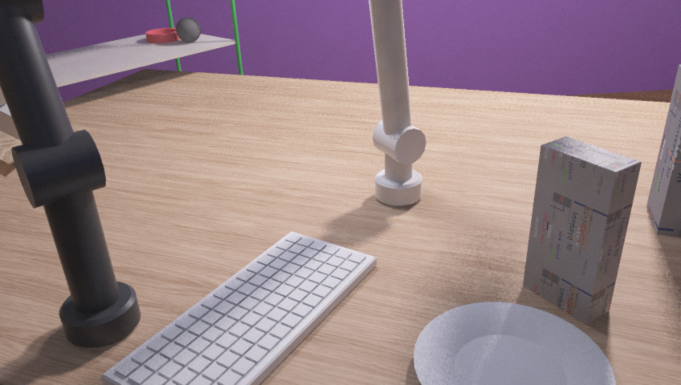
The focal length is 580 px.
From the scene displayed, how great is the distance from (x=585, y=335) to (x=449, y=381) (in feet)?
0.48

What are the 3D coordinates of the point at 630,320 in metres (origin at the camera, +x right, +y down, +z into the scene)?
(0.302, 0.134, 0.601)

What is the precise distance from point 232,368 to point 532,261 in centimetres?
34.0

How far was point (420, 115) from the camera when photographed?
1191mm

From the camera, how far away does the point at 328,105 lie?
4.168ft

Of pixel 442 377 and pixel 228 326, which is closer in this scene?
pixel 442 377

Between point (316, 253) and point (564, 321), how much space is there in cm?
29.1

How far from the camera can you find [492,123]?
3.706 ft

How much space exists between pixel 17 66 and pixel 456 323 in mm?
480

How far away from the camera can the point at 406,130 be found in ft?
2.60

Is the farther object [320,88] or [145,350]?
[320,88]

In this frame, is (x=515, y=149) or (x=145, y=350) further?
(x=515, y=149)

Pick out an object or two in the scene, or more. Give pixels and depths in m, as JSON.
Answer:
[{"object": "keyboard", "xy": [248, 318], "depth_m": 0.600}, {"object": "box", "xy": [579, 225], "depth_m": 0.569}]

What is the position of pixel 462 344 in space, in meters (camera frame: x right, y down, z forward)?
(0.121, 0.151, 0.571)

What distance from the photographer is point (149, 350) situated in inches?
22.15

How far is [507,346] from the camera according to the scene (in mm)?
568

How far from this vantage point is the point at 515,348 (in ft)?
1.85

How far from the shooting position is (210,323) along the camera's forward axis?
59.7cm
